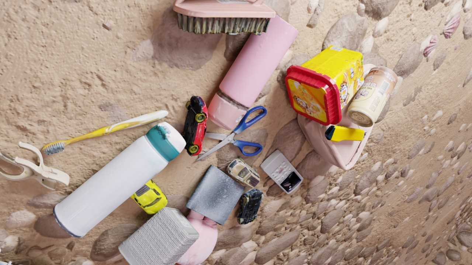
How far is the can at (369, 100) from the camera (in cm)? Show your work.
Edges: (388, 68), (356, 124)
Physical span across the view ~ 13.0 cm
Span in pixels = sqrt((388 - 356)**2 + (124 - 68)**2) = 64 px
Focal length ~ 340 px
Depth = focal length * physical span / span in pixels = 340 * 13.0 / 64 = 69.1 cm
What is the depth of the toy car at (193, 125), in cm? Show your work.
Edges: (199, 96), (190, 155)
Physical span across the view ~ 10.3 cm
Span in pixels = sqrt((199 - 190)**2 + (155 - 96)**2) = 60 px
Depth = focal length * physical span / span in pixels = 340 * 10.3 / 60 = 58.4 cm
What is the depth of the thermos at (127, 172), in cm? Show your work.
Edges: (61, 228), (178, 130)
Physical span across the view ~ 24.7 cm
Span in pixels = sqrt((178 - 61)**2 + (228 - 130)**2) = 153 px
Depth = focal length * physical span / span in pixels = 340 * 24.7 / 153 = 54.9 cm
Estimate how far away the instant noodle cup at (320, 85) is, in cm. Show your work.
Edges: (331, 45), (330, 124)
Physical span across the view ~ 15.2 cm
Span in pixels = sqrt((331 - 330)**2 + (124 - 45)**2) = 79 px
Depth = focal length * physical span / span in pixels = 340 * 15.2 / 79 = 65.4 cm
